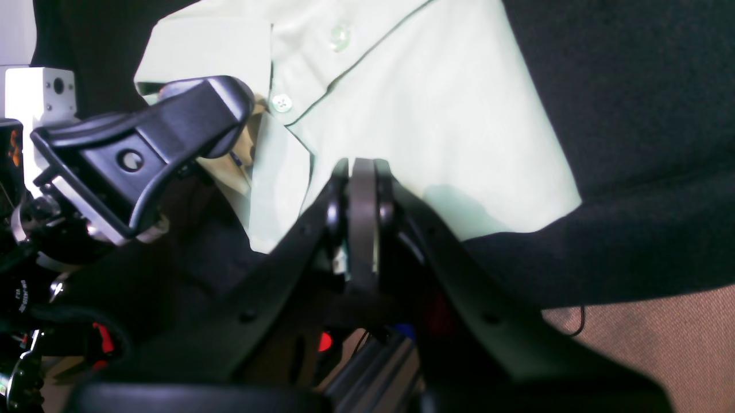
- distance from camera to the spot at pixel column 683, row 174?
- Close to 13.3 cm.
- Tell me the distance from the camera to the spot at pixel column 621, row 312.
- Its depth is about 80.5 cm.
- How long would a straight line from the spot at pixel column 484, row 285 to the spot at pixel column 599, row 65 be?
- Close to 13.4 cm.
- What distance is the spot at pixel column 604, row 297 from the camera at?
- Somewhere near 15.6 cm.
- The spot at pixel column 599, row 65 is how far from the camera?
- Roughly 14.0 cm.
- the spot at pixel column 660, row 186 further from lens than the spot at pixel column 438, row 266
True or false?
- true
